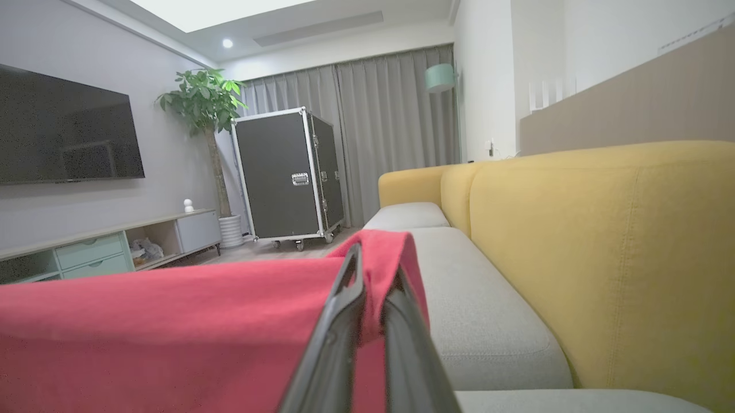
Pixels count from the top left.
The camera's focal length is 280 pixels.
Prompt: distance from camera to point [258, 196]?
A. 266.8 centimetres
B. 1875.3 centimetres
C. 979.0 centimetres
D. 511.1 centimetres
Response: A.

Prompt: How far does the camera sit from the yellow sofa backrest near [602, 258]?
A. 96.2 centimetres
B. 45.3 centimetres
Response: B.

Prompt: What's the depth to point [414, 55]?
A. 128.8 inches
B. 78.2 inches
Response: A.

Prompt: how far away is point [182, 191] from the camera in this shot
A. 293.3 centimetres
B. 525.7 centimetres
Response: A.

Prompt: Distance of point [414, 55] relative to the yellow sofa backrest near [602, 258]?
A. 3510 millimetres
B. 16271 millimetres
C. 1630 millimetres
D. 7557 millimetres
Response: A.

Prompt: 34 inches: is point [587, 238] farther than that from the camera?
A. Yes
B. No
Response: B.

